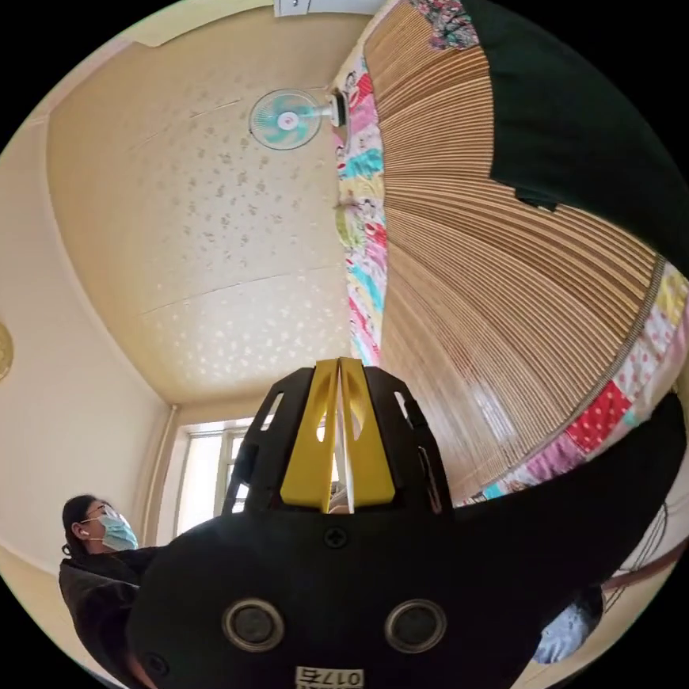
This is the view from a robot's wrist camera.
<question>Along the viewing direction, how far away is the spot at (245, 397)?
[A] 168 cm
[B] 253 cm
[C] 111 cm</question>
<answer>B</answer>
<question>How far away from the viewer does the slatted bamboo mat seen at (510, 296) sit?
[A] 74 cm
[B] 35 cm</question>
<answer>B</answer>
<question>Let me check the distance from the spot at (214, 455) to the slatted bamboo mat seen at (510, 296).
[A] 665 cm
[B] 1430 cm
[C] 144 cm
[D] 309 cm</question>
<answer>D</answer>
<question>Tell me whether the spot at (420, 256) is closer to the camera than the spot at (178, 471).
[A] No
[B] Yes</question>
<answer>B</answer>
